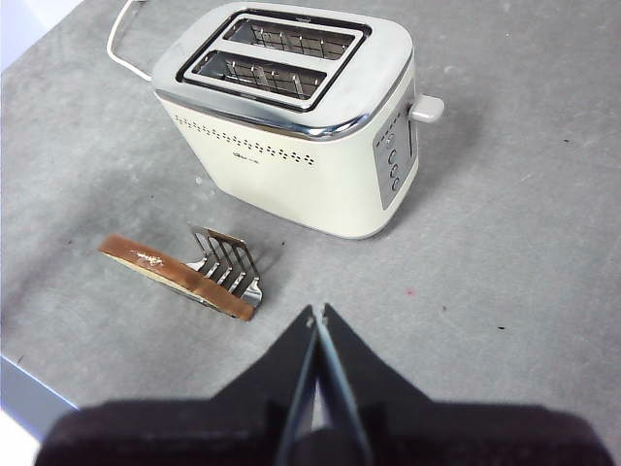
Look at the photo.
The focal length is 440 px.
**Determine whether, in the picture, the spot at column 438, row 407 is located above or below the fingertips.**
below

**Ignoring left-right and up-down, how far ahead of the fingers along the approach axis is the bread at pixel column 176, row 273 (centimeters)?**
22.2

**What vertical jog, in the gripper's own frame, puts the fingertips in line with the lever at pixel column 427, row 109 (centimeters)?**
up 3.2

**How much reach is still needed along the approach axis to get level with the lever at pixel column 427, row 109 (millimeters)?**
303

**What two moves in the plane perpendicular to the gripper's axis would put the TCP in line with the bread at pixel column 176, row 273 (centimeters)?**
left 11.8 / down 9.2

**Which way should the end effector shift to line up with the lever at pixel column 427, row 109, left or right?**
right

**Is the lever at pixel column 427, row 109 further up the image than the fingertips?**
yes

